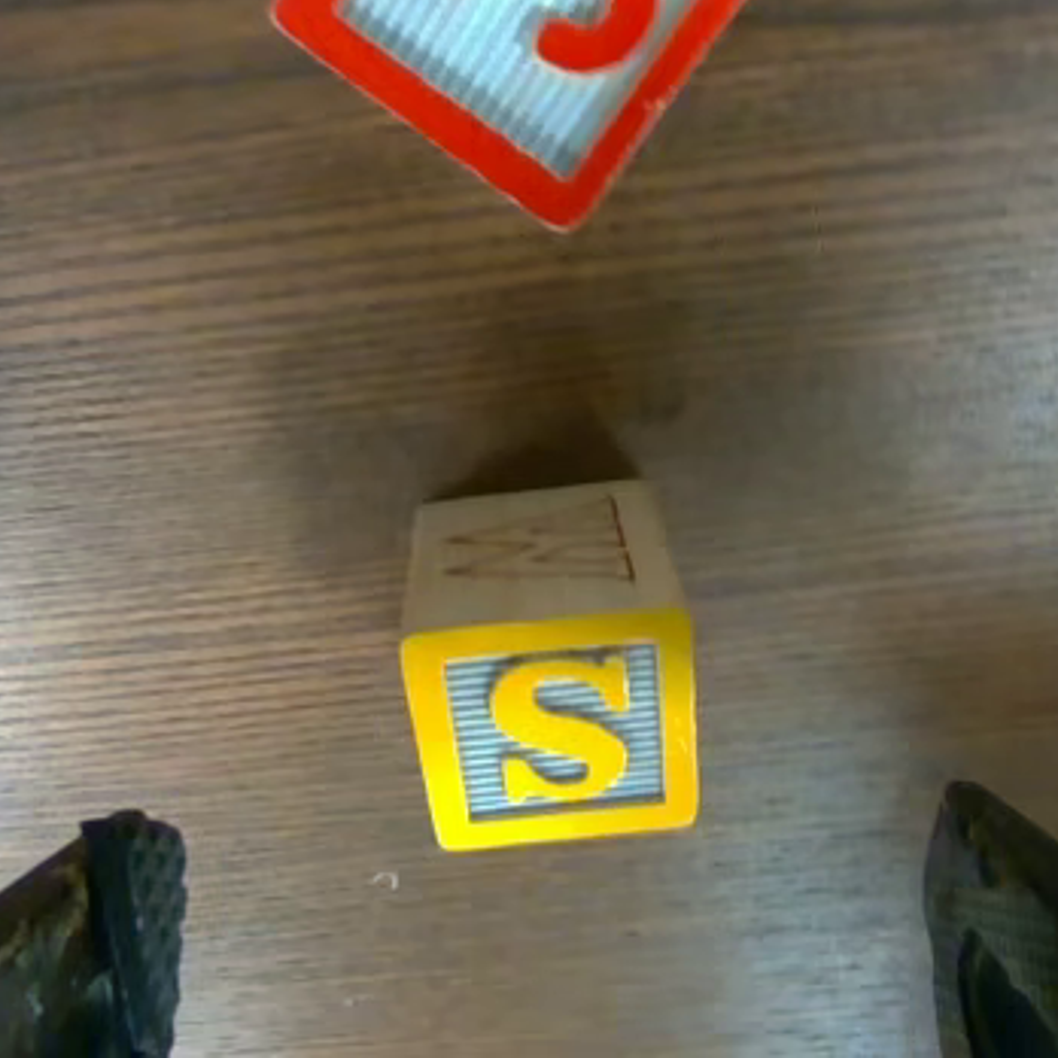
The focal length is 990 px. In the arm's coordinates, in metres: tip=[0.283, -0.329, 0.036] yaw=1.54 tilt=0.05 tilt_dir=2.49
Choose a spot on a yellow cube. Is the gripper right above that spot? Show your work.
Yellow cube: at (551, 643)
Going straight down, the gripper lands at: (510, 772)
Error right in the image ≈ 0.004 m
Error up in the image ≈ 0.017 m
Image right, in the arm's axes = (cos(yaw), sin(yaw)) = (cos(1.54), sin(1.54)) = (0.031, 1.000)
Image up, in the arm's axes = (-sin(yaw), cos(yaw)) = (-1.000, 0.031)
Move = error right × image right + error up × image up = 0.004 × (0.031, 1.000) + 0.017 × (-1.000, 0.031) = (-0.017, 0.005) m
New position = tip + move = (0.283, -0.329) + (-0.017, 0.005) = (0.266, -0.324) m
Length of the move = √((-0.017)² + 0.005²) = 0.018 m
Lined up (within 0.02 m)? 0.018 < 0.02, so yes
